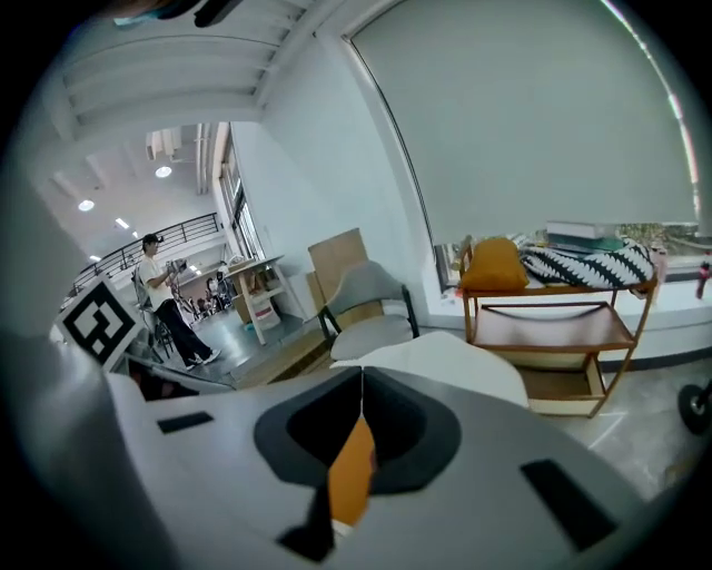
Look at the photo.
[request] How far apart, point to point, are the spot at pixel x=259, y=265 and the spot at pixel x=215, y=212 in meters? A rough figure will do. Tell me briefly.
[reply] ~6.8 m
[request] What's the 3D distance the cushion @ x=494, y=266 to the spot at pixel x=316, y=255 in meters? A rough figure will do. Tell me briefly.
[reply] Around 1.3 m, point to point.
